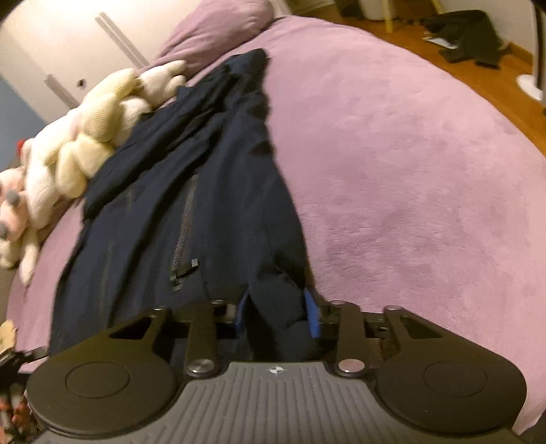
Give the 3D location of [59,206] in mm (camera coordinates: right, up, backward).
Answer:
(-982, 119, -833)

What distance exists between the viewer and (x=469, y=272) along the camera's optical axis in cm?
12.4

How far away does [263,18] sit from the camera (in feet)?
2.12

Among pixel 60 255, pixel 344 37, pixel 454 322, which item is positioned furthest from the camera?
pixel 60 255

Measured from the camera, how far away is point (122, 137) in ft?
2.08

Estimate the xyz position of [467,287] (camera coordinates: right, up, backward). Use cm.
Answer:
(11.6, -3.3, -12.1)

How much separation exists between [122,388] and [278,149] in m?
0.26

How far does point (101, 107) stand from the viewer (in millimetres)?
550

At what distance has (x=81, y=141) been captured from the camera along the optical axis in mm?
606

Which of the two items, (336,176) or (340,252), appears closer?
(340,252)

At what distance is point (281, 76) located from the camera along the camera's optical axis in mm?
377

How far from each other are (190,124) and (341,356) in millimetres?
395

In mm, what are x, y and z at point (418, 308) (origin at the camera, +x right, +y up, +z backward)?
(85, -45, -131)

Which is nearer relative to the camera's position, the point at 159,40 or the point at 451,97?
the point at 451,97

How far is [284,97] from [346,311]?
326mm

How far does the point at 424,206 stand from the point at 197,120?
0.34 meters

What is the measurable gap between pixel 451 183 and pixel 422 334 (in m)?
0.14

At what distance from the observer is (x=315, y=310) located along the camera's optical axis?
0.10 meters

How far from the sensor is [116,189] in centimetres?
41.1

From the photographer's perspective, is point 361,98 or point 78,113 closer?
point 361,98

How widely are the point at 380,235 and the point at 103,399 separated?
172 millimetres

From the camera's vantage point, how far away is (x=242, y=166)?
8.55 inches

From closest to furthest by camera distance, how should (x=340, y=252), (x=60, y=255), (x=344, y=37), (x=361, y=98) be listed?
(x=340, y=252) < (x=361, y=98) < (x=344, y=37) < (x=60, y=255)
